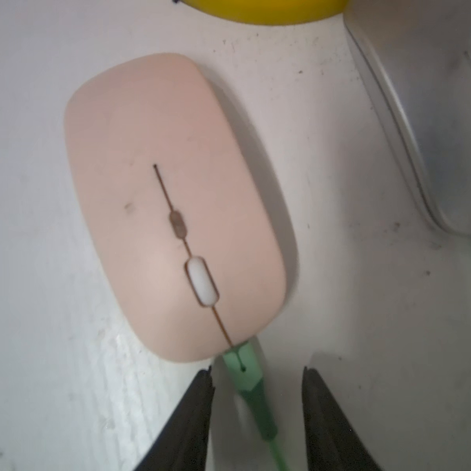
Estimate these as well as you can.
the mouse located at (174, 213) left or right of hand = Left.
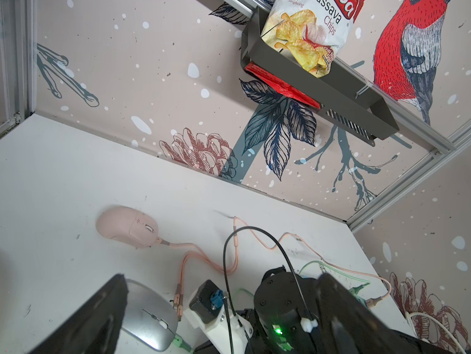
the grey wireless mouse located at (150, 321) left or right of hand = Left.
